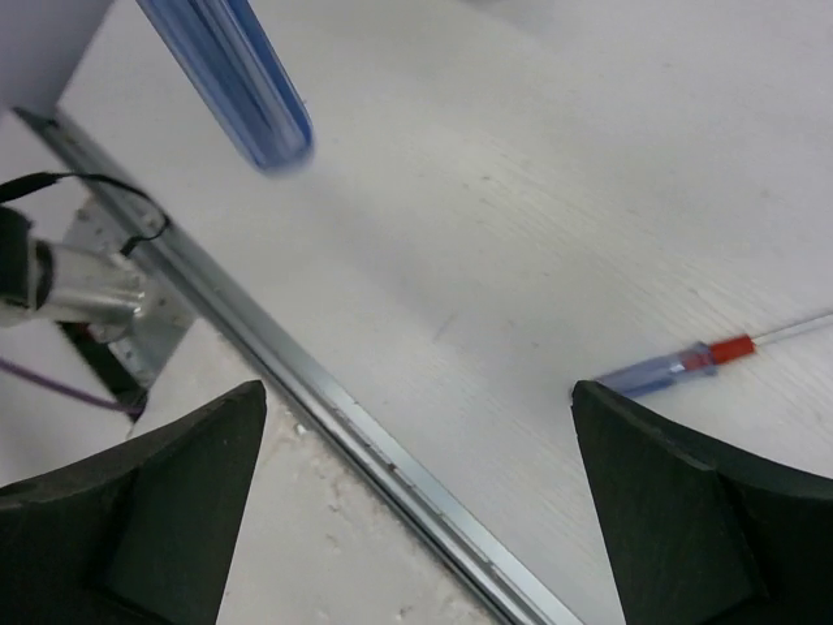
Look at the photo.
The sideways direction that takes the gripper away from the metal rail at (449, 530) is left.
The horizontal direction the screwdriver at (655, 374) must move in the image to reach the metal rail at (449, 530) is left.
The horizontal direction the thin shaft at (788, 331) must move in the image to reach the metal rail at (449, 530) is left.
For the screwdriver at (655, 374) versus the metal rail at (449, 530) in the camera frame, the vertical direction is up.
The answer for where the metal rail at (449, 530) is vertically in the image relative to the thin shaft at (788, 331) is down.
